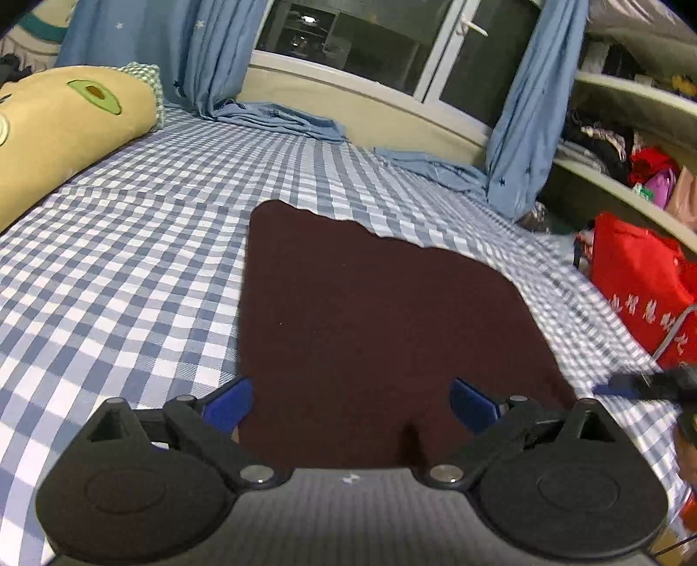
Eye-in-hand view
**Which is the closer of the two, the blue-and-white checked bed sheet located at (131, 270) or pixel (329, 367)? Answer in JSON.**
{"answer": "pixel (329, 367)"}

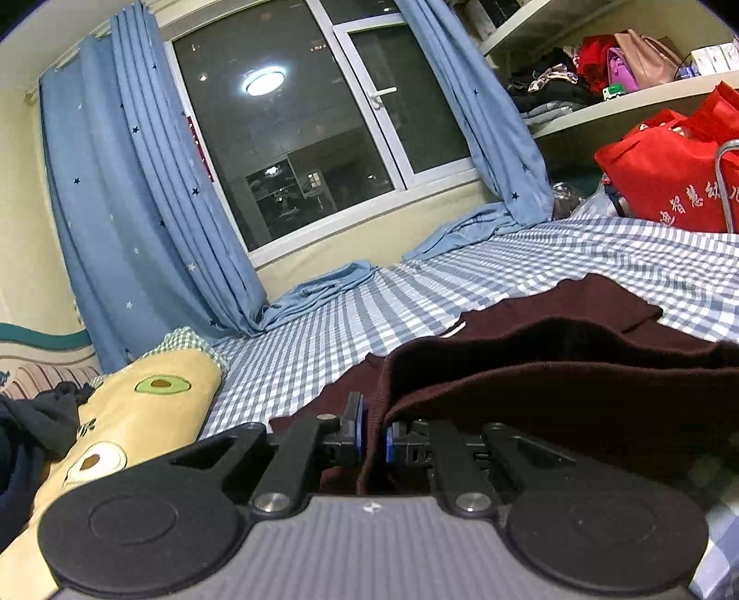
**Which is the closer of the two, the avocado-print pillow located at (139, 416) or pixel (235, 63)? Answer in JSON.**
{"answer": "avocado-print pillow located at (139, 416)"}

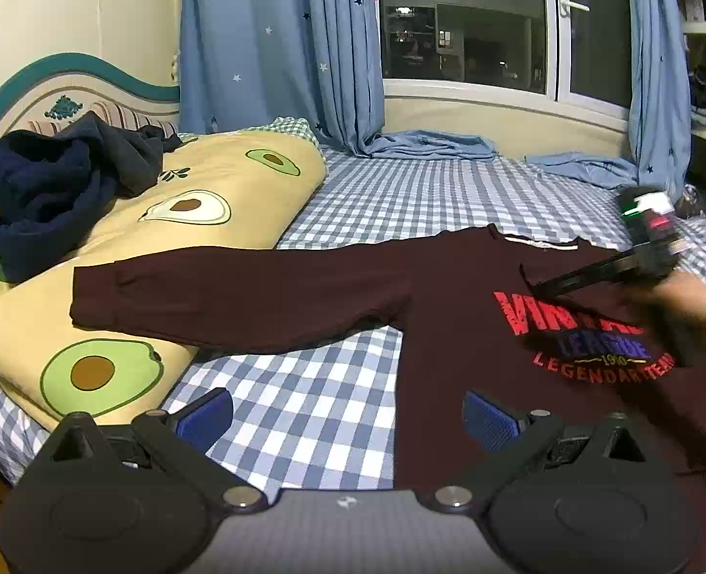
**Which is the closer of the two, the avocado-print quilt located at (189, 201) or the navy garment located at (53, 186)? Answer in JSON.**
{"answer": "navy garment"}

